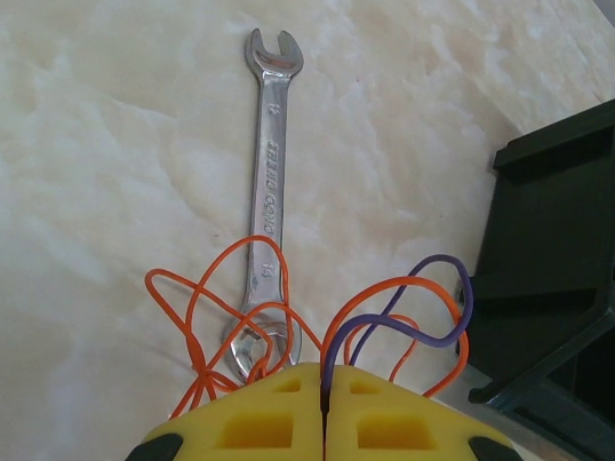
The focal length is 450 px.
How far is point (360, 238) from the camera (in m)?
0.209
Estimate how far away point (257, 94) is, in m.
0.195
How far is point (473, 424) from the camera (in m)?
0.067
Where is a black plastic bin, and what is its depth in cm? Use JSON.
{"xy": [582, 330], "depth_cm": 16.8}
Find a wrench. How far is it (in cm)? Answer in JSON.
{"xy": [274, 71], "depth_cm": 19.7}
